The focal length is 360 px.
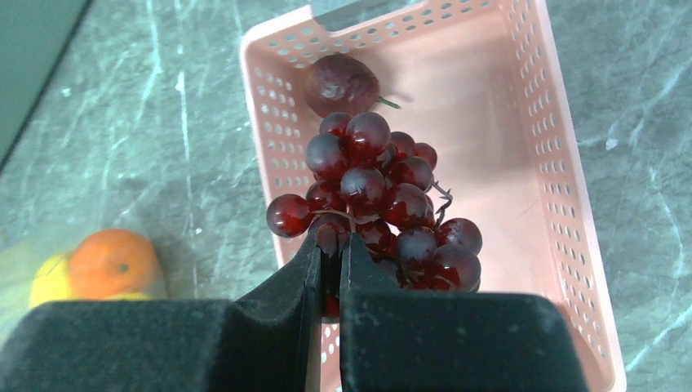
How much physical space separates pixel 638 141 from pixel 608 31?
0.290ft

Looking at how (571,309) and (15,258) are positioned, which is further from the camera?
(15,258)

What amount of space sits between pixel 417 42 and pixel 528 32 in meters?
0.10

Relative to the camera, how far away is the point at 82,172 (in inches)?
17.29

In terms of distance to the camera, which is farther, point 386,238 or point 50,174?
point 50,174

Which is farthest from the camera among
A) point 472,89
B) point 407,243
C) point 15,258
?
point 15,258

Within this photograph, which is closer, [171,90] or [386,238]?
[386,238]

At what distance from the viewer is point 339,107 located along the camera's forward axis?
28.9 centimetres

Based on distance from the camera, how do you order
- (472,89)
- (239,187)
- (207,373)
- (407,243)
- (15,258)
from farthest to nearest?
1. (15,258)
2. (239,187)
3. (472,89)
4. (407,243)
5. (207,373)

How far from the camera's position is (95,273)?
335mm

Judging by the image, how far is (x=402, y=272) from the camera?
15.1 cm

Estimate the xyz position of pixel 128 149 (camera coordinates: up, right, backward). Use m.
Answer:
(0.053, -0.265, -0.415)

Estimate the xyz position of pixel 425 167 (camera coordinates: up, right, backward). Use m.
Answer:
(0.013, 0.034, -0.167)

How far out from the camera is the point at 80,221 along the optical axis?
443 millimetres

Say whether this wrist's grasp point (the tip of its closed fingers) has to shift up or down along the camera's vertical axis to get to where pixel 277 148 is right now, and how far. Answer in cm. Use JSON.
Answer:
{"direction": "up", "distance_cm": 5.6}

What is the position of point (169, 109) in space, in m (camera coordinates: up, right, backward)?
(0.095, -0.206, -0.396)

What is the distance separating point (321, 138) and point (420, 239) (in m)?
0.06

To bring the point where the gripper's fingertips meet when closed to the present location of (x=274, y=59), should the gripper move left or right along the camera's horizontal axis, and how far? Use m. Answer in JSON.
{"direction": "left", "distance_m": 0.060}

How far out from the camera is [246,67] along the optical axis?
27.1 centimetres

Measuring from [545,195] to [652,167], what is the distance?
81mm

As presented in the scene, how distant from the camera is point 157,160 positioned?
40.3cm

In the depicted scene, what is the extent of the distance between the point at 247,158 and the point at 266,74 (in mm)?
104

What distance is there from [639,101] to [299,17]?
0.866 feet

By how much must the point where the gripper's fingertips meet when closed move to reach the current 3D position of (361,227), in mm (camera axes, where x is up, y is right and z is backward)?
(4, 10, -10)

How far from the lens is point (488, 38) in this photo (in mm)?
293

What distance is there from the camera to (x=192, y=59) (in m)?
0.38

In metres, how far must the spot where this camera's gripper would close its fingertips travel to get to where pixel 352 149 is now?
0.04
